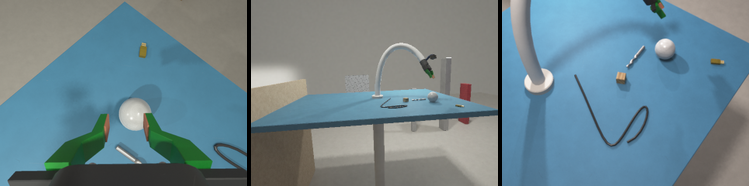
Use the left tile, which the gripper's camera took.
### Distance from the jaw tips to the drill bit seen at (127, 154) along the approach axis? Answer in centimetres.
The along-axis distance from the fingertips to the drill bit seen at (127, 154) works out to 8.6 centimetres.

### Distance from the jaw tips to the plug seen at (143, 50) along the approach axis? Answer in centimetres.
The along-axis distance from the fingertips to the plug seen at (143, 50) works out to 23.3 centimetres.

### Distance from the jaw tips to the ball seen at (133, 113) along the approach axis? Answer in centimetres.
The along-axis distance from the fingertips to the ball seen at (133, 113) works out to 8.6 centimetres.

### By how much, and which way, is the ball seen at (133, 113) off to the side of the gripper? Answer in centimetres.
The lateral offset of the ball seen at (133, 113) from the gripper fingertips is 1.5 centimetres to the right.

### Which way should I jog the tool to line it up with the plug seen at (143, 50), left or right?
Relative to the gripper, the plug seen at (143, 50) is on the right.

